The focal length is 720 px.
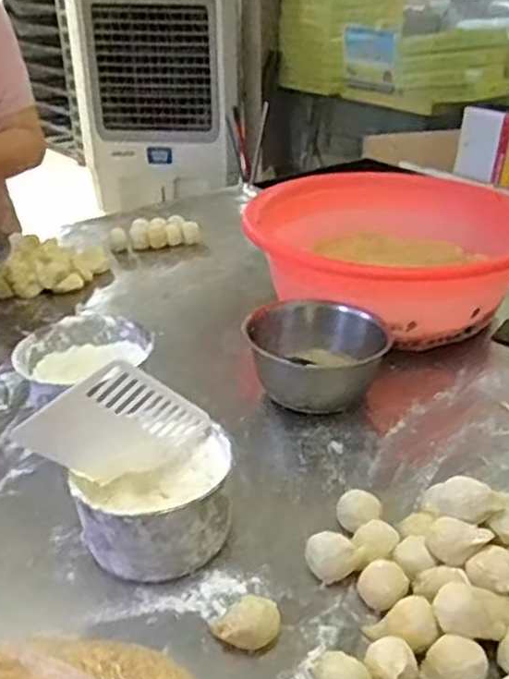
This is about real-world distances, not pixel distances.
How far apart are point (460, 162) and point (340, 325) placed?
1982 mm

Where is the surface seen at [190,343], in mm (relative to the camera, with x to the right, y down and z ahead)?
(-86, 6, 979)

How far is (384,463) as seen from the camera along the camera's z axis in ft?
2.53

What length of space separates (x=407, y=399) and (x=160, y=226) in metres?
0.64

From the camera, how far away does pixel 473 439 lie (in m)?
0.80

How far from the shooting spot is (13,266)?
117.8 centimetres

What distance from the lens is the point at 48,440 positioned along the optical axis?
1.998 ft

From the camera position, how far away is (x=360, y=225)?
3.963ft

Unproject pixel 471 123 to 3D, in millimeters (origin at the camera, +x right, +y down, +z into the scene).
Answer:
(786, -777, 2617)

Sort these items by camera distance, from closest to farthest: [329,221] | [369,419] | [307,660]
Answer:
[307,660], [369,419], [329,221]

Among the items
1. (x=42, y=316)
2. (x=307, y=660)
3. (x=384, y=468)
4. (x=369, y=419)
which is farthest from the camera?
(x=42, y=316)

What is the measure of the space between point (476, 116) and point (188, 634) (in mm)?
2418

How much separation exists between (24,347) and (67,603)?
0.33 m

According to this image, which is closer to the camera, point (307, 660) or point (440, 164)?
point (307, 660)

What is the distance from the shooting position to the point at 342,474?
0.75m

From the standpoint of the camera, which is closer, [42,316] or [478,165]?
[42,316]

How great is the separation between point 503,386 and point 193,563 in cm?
48.6

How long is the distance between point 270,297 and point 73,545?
558mm

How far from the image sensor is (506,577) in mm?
559

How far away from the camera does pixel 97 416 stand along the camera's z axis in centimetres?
61.9

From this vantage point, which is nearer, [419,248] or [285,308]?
[285,308]

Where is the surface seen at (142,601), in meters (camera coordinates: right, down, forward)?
(-0.096, 0.226, 0.605)

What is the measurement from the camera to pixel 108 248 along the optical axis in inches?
51.53
